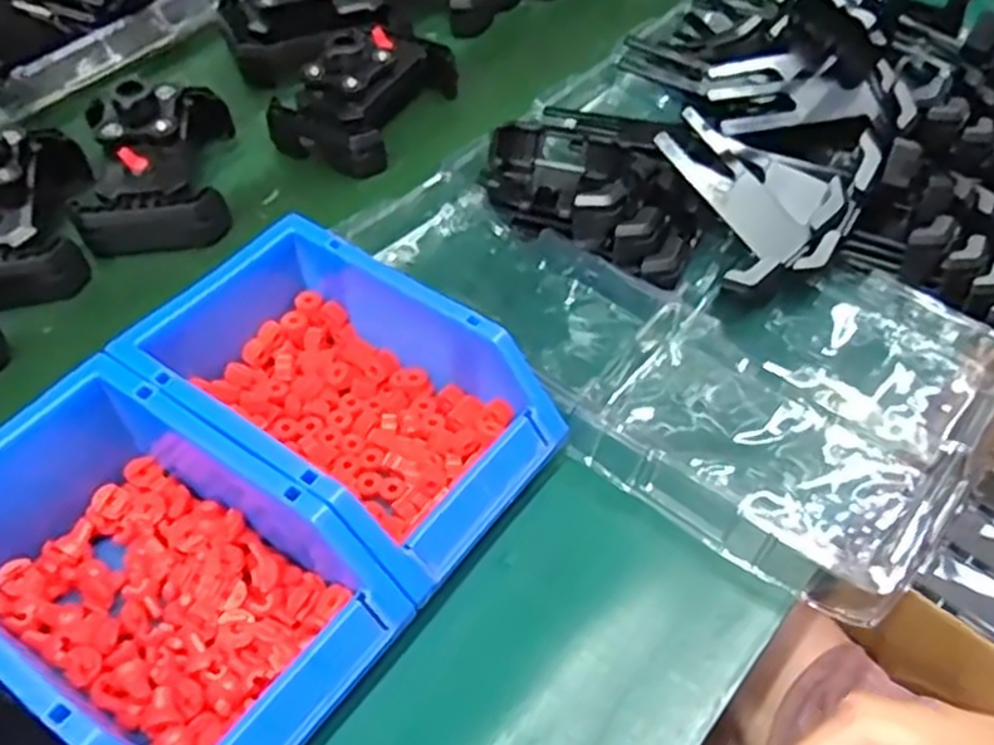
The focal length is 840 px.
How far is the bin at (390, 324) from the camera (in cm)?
41.9
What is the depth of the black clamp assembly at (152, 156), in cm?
55.3
